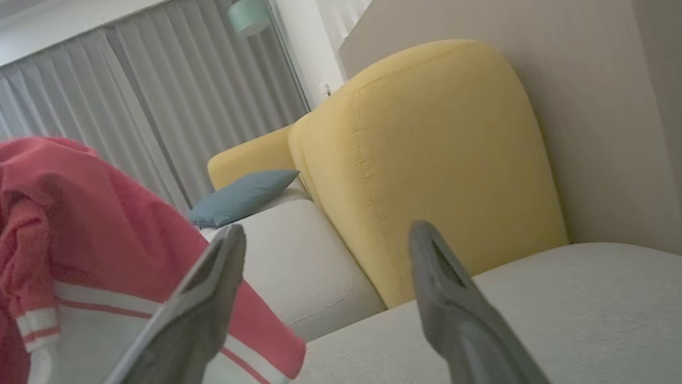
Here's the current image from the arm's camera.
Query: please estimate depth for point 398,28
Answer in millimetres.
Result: 1083
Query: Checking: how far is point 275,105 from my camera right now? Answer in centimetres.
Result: 379.0
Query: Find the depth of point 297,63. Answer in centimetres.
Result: 324.2
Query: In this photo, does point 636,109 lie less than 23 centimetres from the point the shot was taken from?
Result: No
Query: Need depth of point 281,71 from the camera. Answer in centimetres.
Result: 376.3
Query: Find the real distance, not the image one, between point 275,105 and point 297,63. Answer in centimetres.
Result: 64.7
